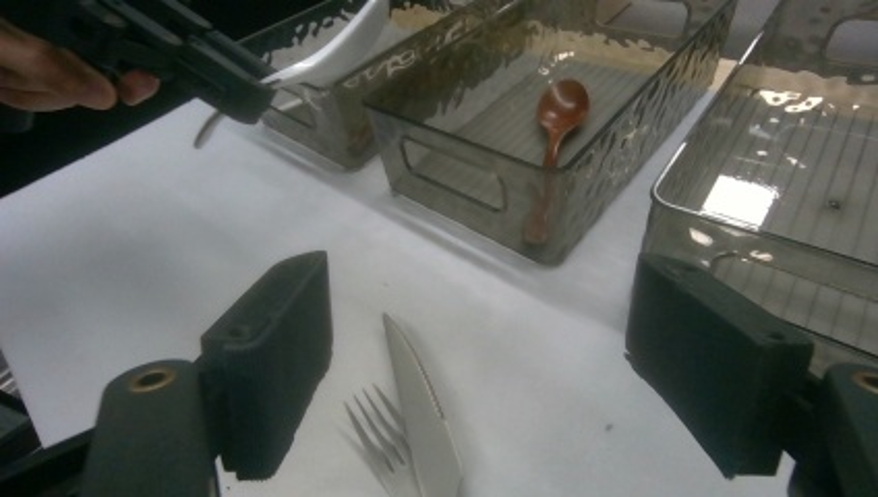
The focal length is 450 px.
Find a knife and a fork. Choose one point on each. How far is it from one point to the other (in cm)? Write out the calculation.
Knife: at (427, 433), depth ~ 20.7 cm
Fork: at (379, 429), depth ~ 22.7 cm
Offset across the image ~ 2.5 cm
Depth offset = 22.7 - 20.7 = 2.0 cm
Total distance = sqrt(offset across the image**2 + depth offset**2) = sqrt(2.5**2 + 2.0**2) = 3.2 cm
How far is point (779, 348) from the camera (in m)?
0.063
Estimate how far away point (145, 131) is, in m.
0.483
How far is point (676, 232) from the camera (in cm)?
20.2
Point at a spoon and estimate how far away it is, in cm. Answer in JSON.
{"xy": [566, 104], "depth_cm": 35.6}
